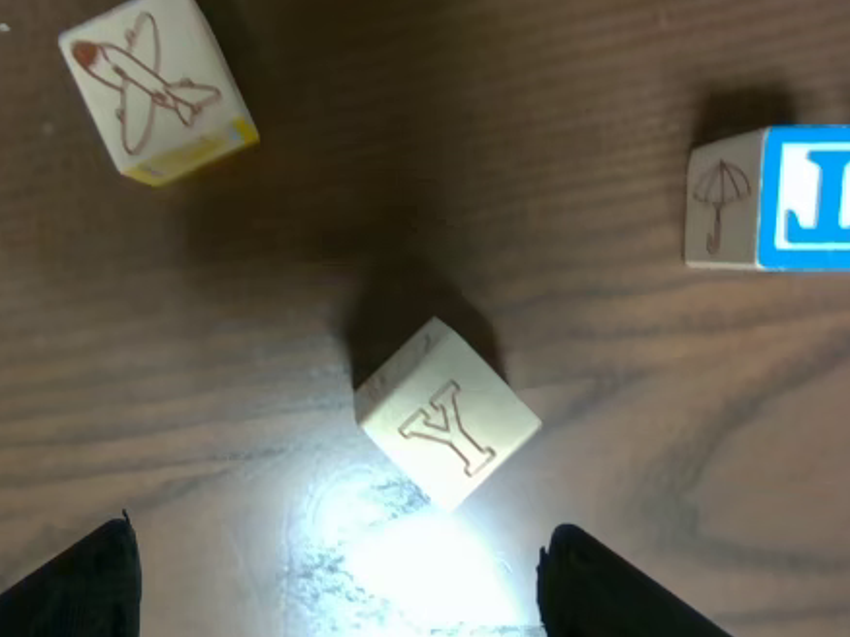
- L/R of the cream-faced wooden cube near (443, 414) w.r.t. gripper: Right.
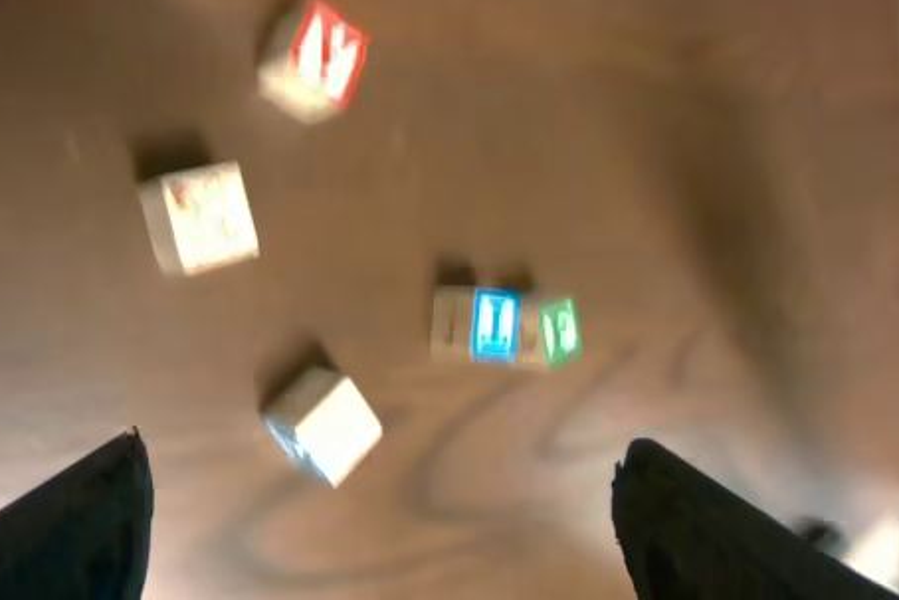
- L/R of the cream-faced wooden cube near (202, 230) w.r.t. gripper: Left.
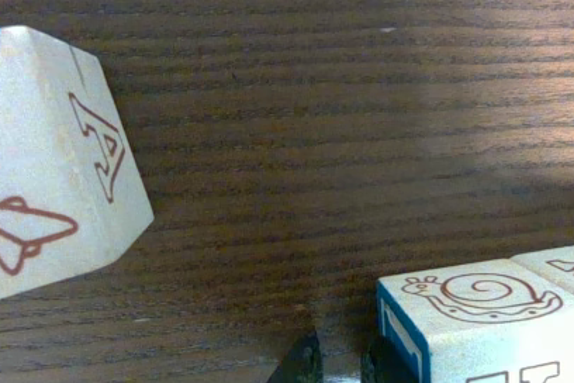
- L/R of the cream-faced wooden cube near (494, 335) w.r.t. gripper: Right.
